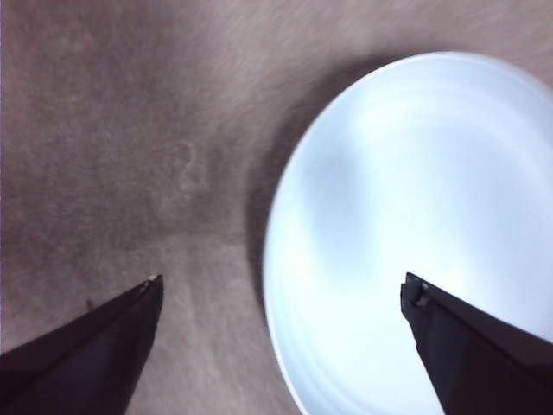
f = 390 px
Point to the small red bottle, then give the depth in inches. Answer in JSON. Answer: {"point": null, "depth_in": null}
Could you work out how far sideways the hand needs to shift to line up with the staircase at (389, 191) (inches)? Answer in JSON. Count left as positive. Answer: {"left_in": null}
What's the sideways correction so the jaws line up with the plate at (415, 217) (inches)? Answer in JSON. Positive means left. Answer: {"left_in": -2.7}
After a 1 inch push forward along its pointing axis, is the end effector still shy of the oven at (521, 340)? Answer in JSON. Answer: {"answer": null}
